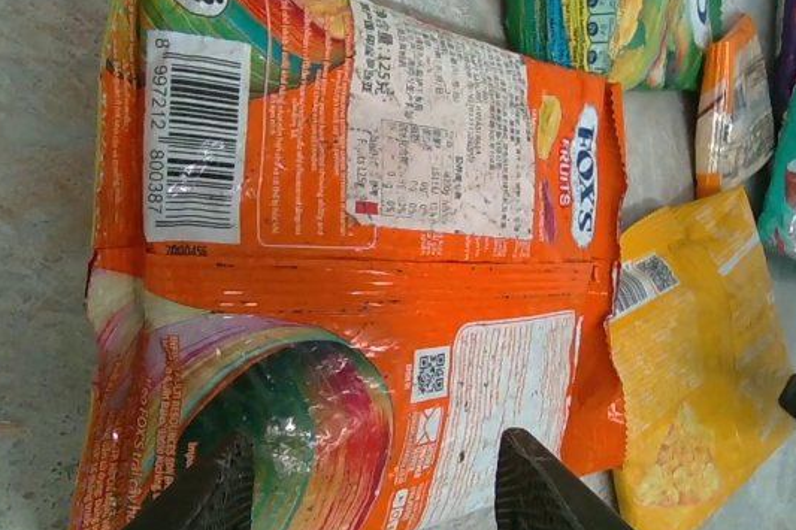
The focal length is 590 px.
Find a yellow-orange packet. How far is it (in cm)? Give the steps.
Pixel: (699, 350)
Endpoints: (694, 203), (707, 517)
Span in pixels = sqrt((707 - 694)^2 + (517 - 203)^2) = 314 px
Actual span ≈ 13.2 cm
Distance from the camera = focal length * actual span / span in pixels = 590 * 13.2 / 314 = 24.8 cm
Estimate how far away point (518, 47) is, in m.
0.188
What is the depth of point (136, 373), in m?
0.102
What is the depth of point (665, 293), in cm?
22.5
